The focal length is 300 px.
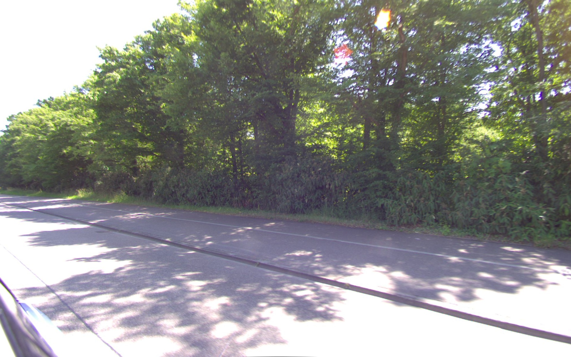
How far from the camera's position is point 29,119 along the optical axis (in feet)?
159

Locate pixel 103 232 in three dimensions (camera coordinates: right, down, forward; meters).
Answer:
(-5.92, 1.80, 9.90)

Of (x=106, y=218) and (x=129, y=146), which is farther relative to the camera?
(x=129, y=146)

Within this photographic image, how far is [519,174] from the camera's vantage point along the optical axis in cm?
780

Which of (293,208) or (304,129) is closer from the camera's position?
(293,208)

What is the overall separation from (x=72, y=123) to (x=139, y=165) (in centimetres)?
1066

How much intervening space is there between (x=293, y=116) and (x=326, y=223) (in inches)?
242

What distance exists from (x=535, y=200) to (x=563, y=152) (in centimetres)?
303

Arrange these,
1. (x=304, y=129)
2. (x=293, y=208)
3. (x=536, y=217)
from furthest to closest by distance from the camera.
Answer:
(x=304, y=129)
(x=293, y=208)
(x=536, y=217)

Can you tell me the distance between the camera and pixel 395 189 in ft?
32.2

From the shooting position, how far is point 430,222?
8.46 m

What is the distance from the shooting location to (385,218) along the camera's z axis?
952cm

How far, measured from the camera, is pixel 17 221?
12.5 metres

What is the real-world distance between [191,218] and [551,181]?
38.7 ft

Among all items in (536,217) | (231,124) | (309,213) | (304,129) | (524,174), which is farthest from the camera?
(304,129)

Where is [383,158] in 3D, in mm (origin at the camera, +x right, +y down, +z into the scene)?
(3455, -628, 10019)

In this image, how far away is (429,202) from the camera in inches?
344

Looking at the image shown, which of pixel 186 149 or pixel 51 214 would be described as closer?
pixel 51 214

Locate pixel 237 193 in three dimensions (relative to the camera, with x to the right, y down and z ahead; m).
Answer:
(-2.50, 0.89, 16.95)

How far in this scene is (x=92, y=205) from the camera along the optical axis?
66.4ft

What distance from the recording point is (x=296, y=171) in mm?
11854

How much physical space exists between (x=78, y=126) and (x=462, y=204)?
101ft

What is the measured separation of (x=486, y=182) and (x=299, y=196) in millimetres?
6349
